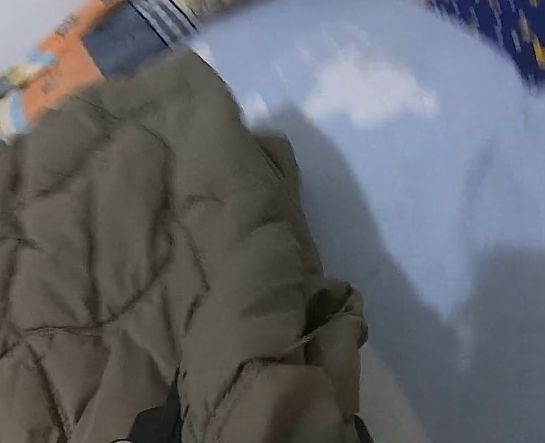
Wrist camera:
| measured depth of pixel (x=0, y=398) | 12.4 cm |
| pixel (x=120, y=105) distance from lens | 22.0 cm |
| pixel (x=266, y=220) z distance from camera | 14.1 cm |
| measured distance pixel (x=124, y=262) to pixel (x=0, y=398) | 9.1 cm |
| dist pixel (x=417, y=5) to pixel (x=478, y=438) | 49.9 cm |
| sensor-to-pixel (x=14, y=356) distance | 13.3 cm |
| pixel (x=478, y=438) depth | 12.9 cm |
| Euclidean distance pixel (x=266, y=220) to pixel (x=120, y=105) | 14.4 cm |
